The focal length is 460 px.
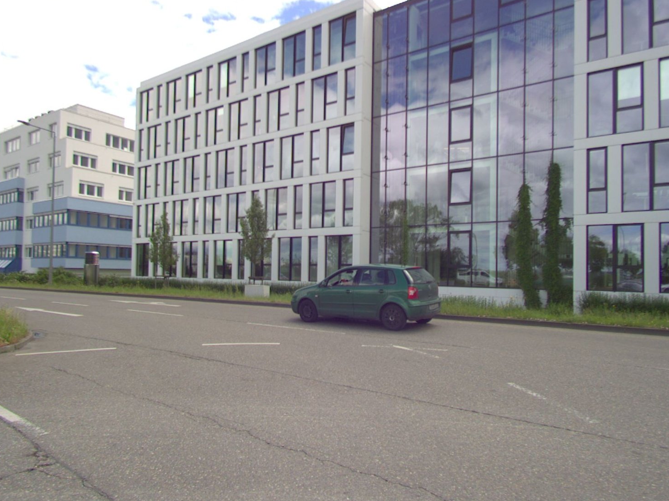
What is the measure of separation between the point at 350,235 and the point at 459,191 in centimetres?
824

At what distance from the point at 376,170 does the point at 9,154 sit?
59.7 metres

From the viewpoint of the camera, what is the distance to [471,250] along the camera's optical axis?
84.9ft

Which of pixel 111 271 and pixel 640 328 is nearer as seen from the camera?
pixel 640 328

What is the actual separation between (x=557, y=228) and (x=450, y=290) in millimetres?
16064

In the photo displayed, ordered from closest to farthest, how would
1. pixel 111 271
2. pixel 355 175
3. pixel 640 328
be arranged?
pixel 640 328
pixel 355 175
pixel 111 271

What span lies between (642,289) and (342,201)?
1632 cm

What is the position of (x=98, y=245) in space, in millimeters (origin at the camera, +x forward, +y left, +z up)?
(53600, 28506, 587)

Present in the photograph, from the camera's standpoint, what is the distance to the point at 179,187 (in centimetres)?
3856

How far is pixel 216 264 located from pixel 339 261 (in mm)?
11888

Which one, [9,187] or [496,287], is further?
[9,187]

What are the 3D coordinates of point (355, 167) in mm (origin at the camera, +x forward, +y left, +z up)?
(28864, -1292, 5084)

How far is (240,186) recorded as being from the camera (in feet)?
114

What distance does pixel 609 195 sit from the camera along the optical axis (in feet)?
70.1

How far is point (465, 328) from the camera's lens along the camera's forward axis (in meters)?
10.5

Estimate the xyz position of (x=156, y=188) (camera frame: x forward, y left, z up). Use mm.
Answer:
(40788, 16246, 5478)

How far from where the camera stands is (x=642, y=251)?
67.7 ft

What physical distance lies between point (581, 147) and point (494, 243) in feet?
29.4

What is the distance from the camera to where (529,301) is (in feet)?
78.0

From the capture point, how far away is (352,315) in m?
10.7

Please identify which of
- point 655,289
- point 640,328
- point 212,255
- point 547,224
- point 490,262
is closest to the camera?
point 640,328

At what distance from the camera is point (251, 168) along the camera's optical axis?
33969 mm

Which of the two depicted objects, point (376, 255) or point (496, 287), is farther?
point (376, 255)
